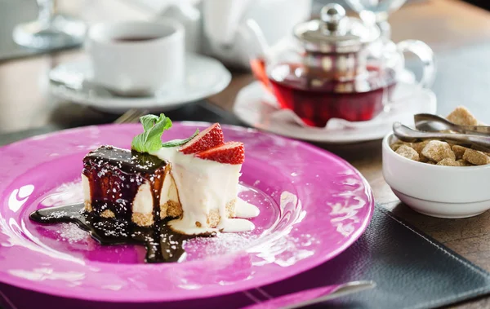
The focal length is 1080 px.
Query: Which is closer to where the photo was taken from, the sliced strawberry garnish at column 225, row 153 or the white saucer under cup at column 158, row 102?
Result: sliced strawberry garnish
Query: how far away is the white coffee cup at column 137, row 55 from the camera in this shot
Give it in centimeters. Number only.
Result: 98.0
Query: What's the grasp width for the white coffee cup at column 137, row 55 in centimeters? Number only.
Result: 8.7
